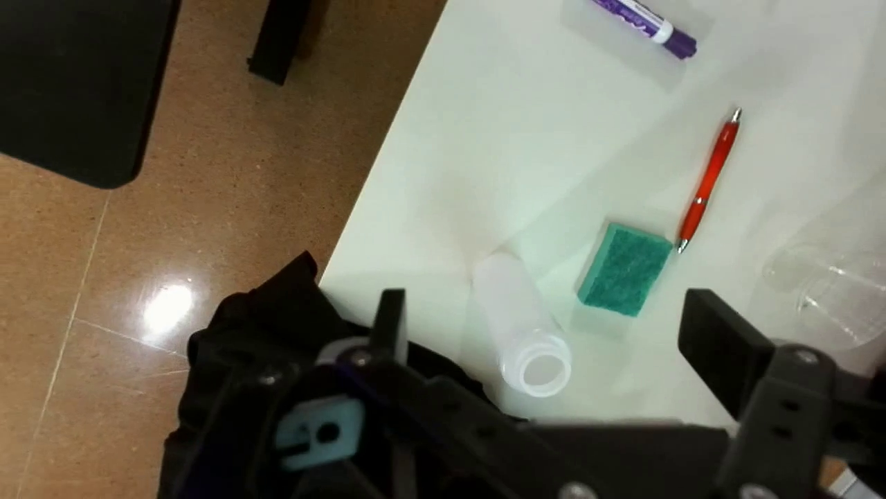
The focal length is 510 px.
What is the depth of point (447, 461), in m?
0.083
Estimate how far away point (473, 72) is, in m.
0.424
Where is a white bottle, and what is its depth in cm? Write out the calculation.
Position in the image: (524, 330)
Edge pixels: (492, 337), (549, 313)
Size in the image = √((549 − 492)² + (337 − 313)²) = 62 px
Actual size ≈ 4.5 cm
Distance = focal length × actual size / size in the image = 510 × 4.5 / 62 = 37.0 cm
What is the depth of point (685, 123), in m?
0.452
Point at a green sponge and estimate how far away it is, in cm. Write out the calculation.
Position in the image: (635, 251)
Edge pixels: (607, 308), (642, 231)
Size in the image = √((642 − 607)² + (308 − 231)²) = 85 px
Actual size ≈ 8.2 cm
Distance = focal length × actual size / size in the image = 510 × 8.2 / 85 = 49.2 cm
